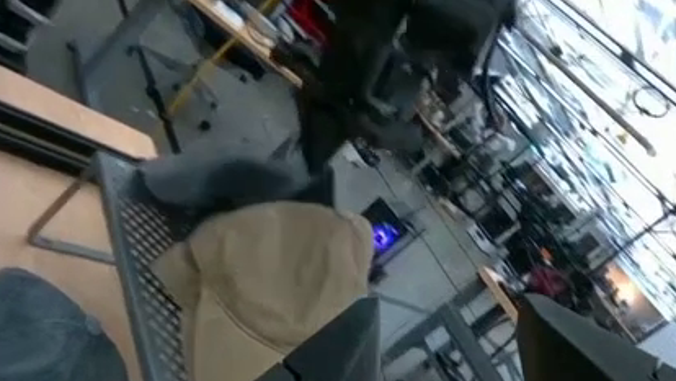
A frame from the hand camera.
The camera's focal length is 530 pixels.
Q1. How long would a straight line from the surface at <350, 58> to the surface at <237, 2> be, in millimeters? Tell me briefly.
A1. Looks like 2454 mm.

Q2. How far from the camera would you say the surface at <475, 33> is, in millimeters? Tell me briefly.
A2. I'd estimate 426 mm.

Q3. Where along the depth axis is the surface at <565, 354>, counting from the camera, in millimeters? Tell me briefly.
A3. Somewhere near 76 mm.

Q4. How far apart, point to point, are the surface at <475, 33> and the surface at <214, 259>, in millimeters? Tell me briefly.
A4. Around 293 mm, point to point.

